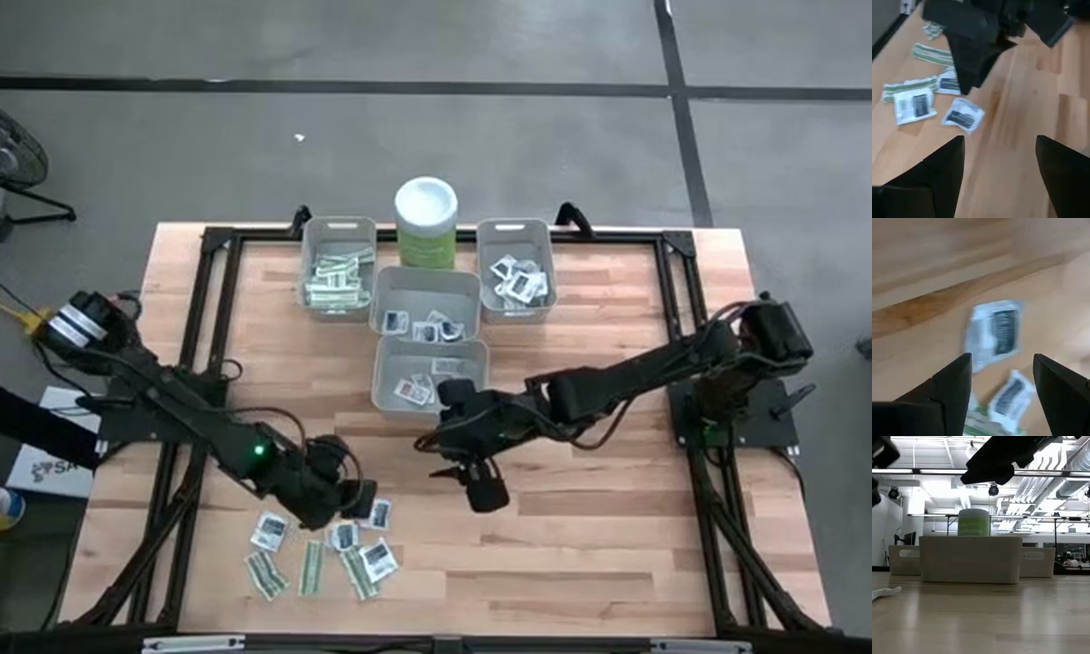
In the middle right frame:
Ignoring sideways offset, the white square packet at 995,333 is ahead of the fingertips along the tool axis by 0.04m.
